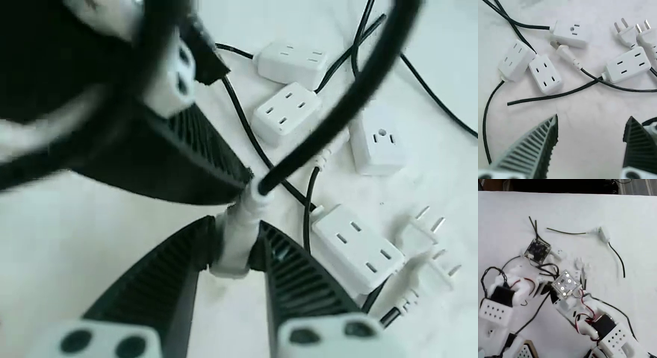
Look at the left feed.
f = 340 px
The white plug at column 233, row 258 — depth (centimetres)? 11.3 cm
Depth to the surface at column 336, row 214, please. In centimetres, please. 20.2 cm
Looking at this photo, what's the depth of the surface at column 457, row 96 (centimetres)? 28.0 cm
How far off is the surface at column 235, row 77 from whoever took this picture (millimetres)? 260 mm
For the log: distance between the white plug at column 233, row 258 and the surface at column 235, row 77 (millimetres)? 181 mm
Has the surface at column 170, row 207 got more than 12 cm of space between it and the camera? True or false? true
